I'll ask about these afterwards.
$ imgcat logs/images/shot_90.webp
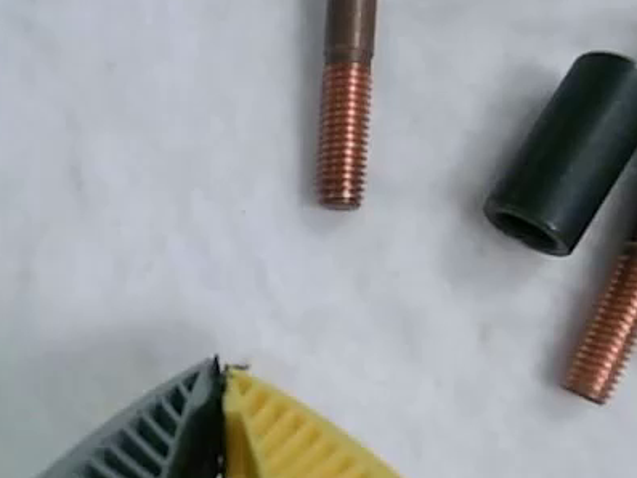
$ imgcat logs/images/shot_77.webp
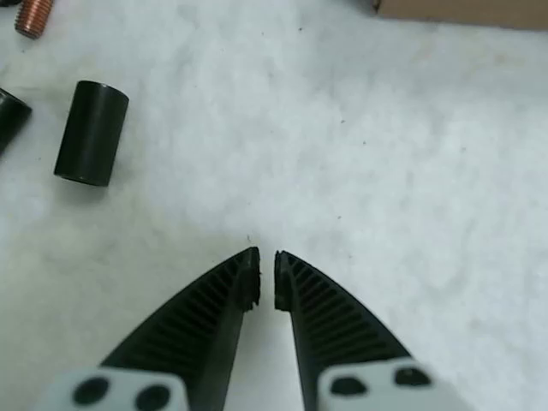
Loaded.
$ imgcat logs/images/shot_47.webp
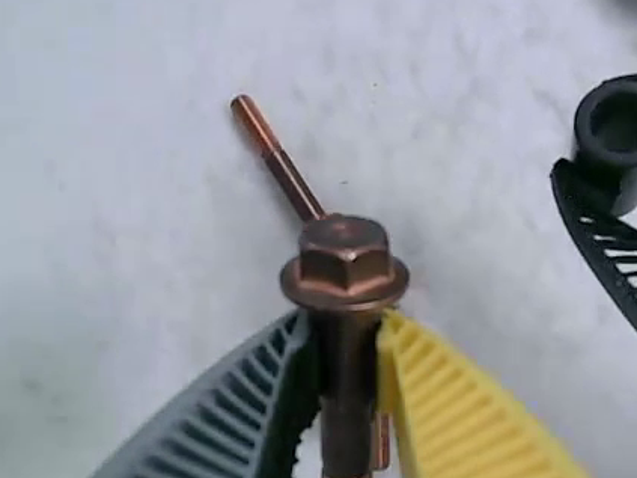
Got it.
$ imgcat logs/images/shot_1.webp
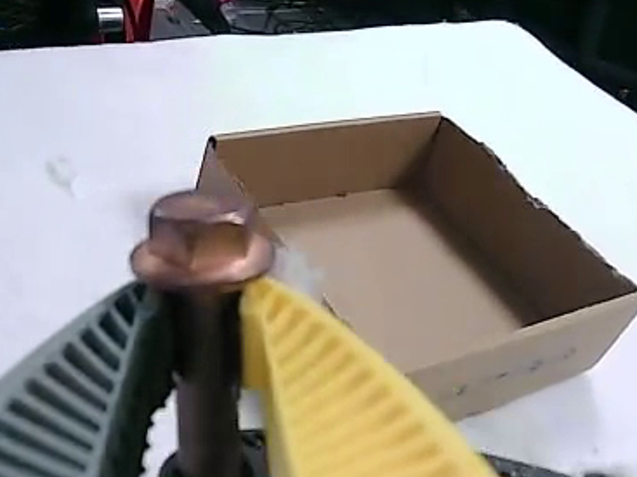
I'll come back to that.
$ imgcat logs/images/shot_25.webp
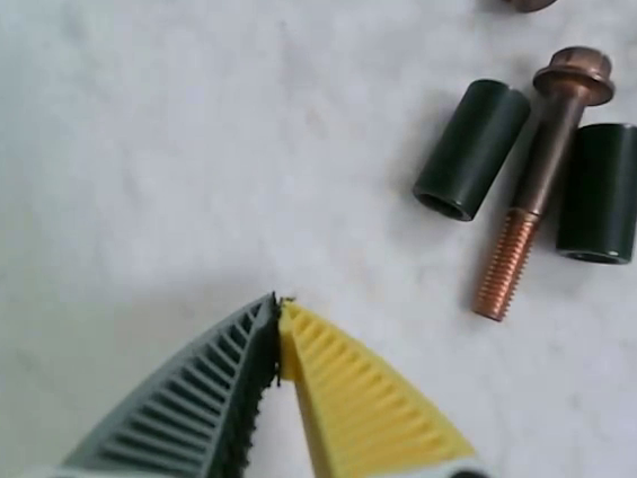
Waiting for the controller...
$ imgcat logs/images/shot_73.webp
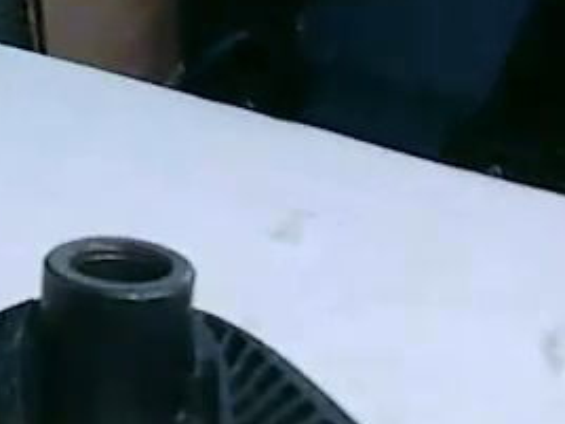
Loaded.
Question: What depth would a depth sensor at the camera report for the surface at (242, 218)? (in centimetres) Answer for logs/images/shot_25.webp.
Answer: 14.2 centimetres

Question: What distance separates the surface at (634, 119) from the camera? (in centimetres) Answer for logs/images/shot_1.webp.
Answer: 72.7 centimetres

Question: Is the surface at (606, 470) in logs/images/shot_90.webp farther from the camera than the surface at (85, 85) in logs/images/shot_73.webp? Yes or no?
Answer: no

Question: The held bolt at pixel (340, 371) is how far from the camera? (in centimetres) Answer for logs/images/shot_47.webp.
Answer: 12.2 centimetres

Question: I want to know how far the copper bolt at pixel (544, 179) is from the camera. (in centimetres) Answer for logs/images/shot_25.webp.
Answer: 13.3 centimetres

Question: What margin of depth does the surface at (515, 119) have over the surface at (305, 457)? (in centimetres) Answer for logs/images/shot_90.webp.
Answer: 4.9 centimetres

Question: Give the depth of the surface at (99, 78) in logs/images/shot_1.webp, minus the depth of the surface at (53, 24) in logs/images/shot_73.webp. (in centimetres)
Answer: -115.0 centimetres

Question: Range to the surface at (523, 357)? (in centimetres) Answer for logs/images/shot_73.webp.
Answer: 38.1 centimetres

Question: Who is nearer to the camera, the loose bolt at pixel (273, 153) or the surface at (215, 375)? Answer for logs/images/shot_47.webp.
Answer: the surface at (215, 375)

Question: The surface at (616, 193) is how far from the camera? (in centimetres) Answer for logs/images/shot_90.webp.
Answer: 14.7 centimetres

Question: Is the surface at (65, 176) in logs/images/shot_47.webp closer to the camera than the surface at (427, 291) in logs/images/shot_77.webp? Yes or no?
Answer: no

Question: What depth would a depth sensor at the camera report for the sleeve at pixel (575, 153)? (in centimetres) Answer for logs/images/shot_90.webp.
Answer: 13.4 centimetres

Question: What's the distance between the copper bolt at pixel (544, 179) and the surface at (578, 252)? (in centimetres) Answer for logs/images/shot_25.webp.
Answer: 2.0 centimetres

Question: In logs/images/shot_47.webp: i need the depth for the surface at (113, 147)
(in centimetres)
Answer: 30.6 centimetres

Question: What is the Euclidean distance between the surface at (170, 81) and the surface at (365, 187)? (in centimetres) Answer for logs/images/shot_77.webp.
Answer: 9.7 centimetres

